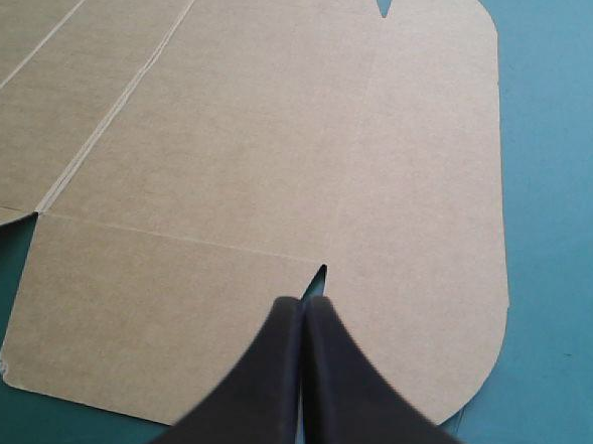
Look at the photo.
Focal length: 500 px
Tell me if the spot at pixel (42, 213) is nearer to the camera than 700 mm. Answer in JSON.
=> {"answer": true}
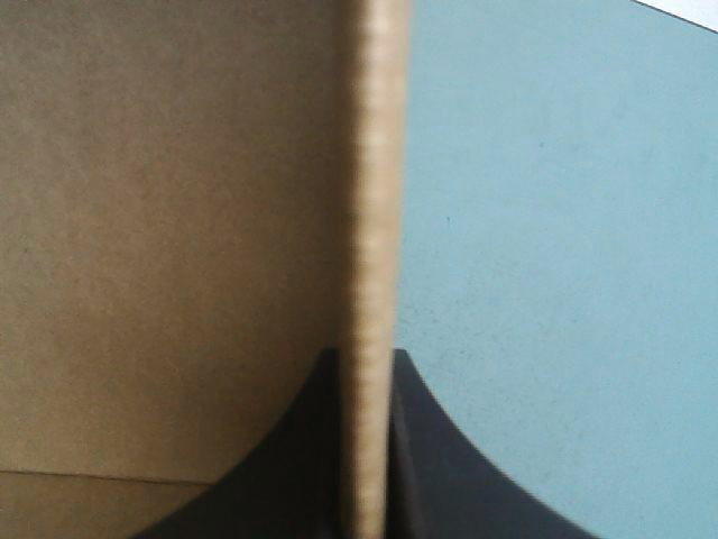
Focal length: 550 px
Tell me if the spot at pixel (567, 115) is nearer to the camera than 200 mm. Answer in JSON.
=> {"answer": false}
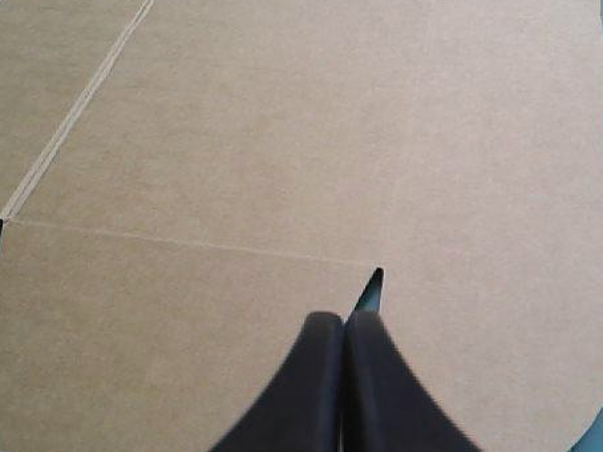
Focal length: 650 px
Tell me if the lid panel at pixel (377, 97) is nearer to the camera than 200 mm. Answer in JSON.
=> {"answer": false}
